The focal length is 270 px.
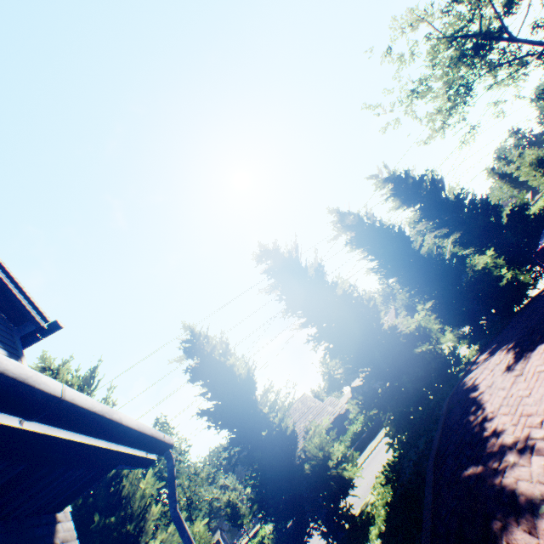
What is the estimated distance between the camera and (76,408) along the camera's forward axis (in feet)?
6.67

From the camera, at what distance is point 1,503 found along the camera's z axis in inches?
100.0

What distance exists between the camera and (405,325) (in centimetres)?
1091

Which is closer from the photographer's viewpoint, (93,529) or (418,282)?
(93,529)

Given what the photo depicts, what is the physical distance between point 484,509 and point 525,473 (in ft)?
2.08

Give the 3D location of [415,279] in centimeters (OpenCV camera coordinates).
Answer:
(746, 38, 1416)

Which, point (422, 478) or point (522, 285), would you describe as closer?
point (422, 478)

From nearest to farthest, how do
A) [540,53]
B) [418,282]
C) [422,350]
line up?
[422,350]
[418,282]
[540,53]

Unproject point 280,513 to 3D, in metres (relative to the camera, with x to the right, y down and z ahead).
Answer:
(0.22, 6.64, 7.47)

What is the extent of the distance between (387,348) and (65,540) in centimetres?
1069

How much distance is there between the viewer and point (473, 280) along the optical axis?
41.2 ft

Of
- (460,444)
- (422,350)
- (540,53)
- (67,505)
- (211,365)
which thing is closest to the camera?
(67,505)

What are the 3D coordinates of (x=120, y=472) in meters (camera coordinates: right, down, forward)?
(-4.89, 6.45, 8.77)

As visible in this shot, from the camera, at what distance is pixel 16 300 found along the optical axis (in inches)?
201

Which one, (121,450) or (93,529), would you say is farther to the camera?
(93,529)

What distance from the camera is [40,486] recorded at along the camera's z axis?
2797 millimetres

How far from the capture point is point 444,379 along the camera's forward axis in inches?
368

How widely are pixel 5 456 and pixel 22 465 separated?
0.31m

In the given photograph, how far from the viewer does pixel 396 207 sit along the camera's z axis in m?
18.7

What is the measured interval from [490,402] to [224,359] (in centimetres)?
776

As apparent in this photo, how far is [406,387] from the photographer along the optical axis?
9.55 meters

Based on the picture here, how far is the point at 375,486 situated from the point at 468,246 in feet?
46.9

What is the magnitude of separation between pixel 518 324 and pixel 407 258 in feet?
19.7
